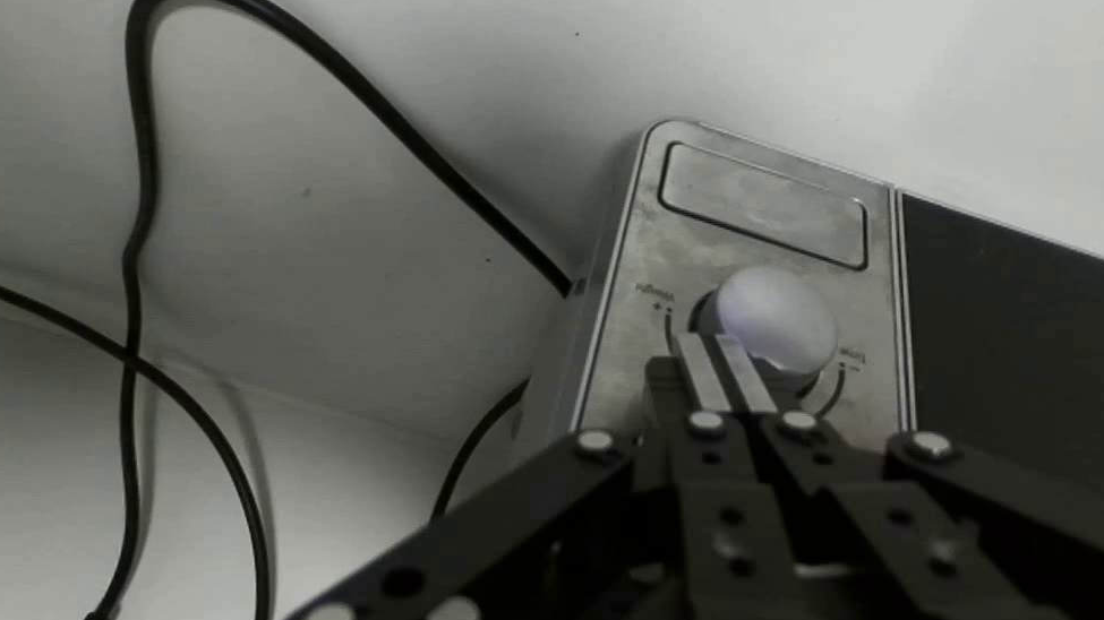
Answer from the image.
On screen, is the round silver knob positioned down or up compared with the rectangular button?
down

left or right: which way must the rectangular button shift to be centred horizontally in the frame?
left

